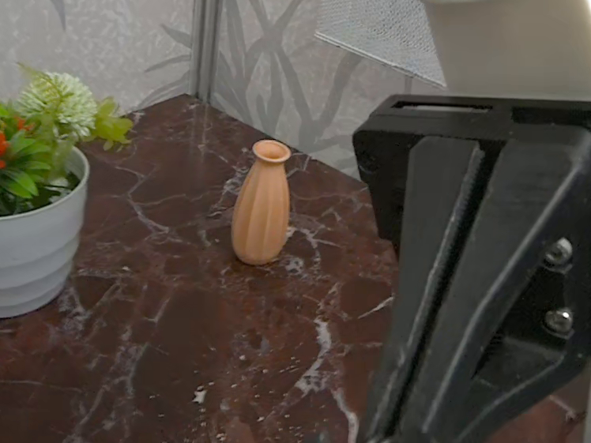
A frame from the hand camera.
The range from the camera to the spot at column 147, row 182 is 70.8 centimetres.
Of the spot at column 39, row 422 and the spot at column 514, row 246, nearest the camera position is the spot at column 514, row 246.
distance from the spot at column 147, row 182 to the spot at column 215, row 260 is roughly 16.4 centimetres
